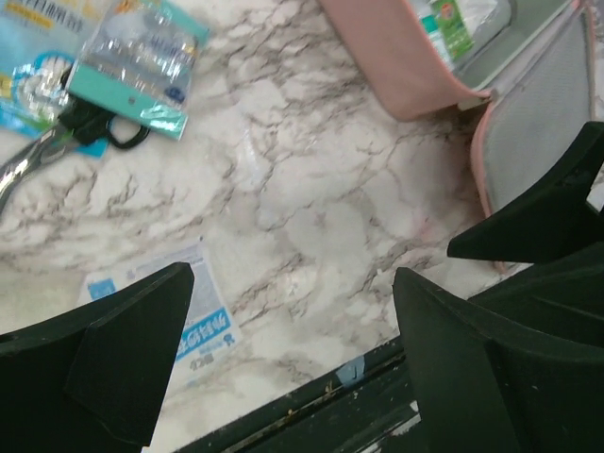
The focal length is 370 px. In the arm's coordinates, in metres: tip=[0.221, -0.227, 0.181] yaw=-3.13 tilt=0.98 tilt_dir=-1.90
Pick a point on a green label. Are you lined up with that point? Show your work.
Green label: at (458, 40)
Going straight down, the gripper lands at: (209, 259)
Error right in the picture: about 0.245 m
Error up in the picture: about 0.219 m
Picture right, in the arm's axes = (cos(yaw), sin(yaw)) = (cos(-3.13), sin(-3.13)) = (-1.000, -0.012)
Picture up, in the arm's axes = (-sin(yaw), cos(yaw)) = (0.012, -1.000)
Move = error right * picture right + error up * picture up = 0.245 * (-1.000, -0.012) + 0.219 * (0.012, -1.000) = (-0.242, -0.222) m
Goal = tip + move = (0.221, -0.227) + (-0.242, -0.222) = (-0.021, -0.449) m
Distance to move = sqrt((-0.242)^2 + (-0.222)^2) = 0.328 m
Lined up (within 0.02 m)? 0.328 >= 0.02, so no
